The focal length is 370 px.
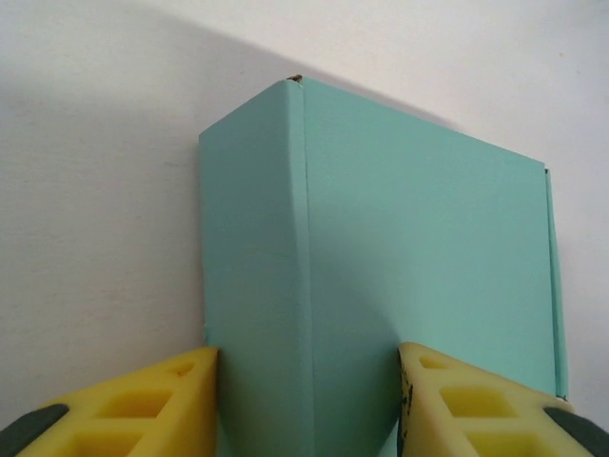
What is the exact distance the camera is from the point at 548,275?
0.498ft

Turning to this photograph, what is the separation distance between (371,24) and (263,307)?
0.137 metres

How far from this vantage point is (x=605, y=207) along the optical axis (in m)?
0.391

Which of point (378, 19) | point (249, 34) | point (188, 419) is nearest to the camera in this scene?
point (188, 419)

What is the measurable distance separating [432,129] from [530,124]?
0.214 meters

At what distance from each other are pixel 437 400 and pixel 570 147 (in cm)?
35.4

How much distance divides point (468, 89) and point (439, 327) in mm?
164

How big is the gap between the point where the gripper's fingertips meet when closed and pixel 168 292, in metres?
0.040

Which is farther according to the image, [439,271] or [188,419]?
[439,271]

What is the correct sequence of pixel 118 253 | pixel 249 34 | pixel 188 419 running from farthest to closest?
pixel 249 34 > pixel 118 253 > pixel 188 419

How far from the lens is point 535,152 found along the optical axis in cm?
27.0

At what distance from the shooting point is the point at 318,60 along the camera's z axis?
137 millimetres

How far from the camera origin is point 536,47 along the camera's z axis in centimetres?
29.0

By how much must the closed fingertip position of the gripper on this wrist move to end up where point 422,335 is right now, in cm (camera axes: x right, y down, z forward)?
(2.9, -0.7, 0.3)

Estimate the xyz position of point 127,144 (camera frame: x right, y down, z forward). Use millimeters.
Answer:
(-43, -21, 92)

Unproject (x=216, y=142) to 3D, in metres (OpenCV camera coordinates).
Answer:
(-0.020, -0.021, 0.089)

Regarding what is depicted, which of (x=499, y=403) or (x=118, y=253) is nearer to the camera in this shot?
(x=499, y=403)

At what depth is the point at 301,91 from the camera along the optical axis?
7.7cm

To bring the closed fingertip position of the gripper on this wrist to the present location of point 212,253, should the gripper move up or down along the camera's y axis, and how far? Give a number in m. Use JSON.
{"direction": "up", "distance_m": 0.029}

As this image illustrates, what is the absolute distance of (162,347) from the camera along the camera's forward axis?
94mm

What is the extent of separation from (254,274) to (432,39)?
17.2 centimetres

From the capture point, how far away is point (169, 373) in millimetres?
77

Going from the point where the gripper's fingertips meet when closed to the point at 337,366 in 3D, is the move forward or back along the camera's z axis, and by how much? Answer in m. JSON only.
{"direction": "back", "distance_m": 0.017}

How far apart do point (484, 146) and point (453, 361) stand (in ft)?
0.258

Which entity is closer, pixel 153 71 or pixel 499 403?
pixel 499 403

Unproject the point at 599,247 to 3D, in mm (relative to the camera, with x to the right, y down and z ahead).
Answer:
(293, 18, 363)

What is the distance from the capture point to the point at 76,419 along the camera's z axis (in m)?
0.061
